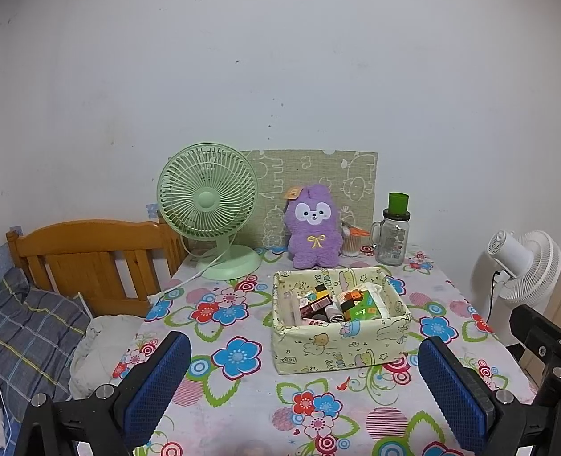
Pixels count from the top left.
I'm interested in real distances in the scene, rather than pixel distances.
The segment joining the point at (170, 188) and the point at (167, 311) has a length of 25.8 centimeters.
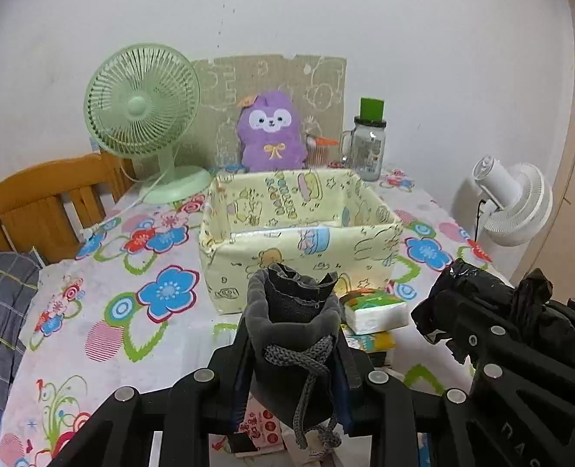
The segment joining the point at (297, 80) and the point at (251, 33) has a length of 16.7 centimeters.
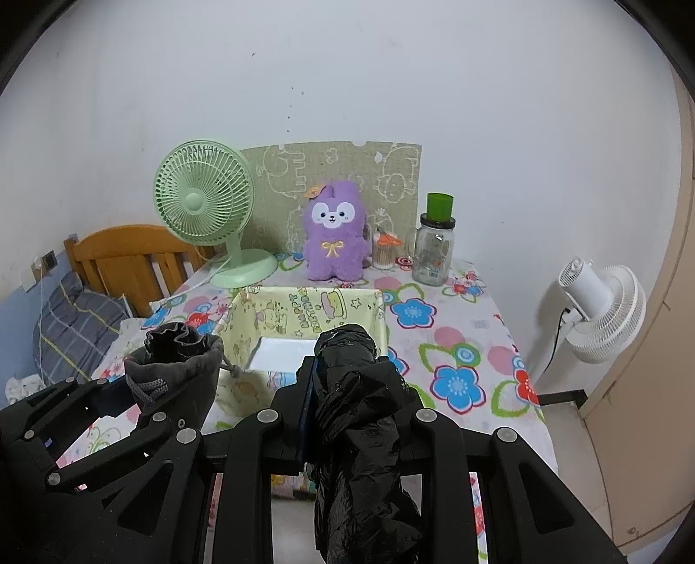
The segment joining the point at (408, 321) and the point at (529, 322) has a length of 56.9 centimeters.
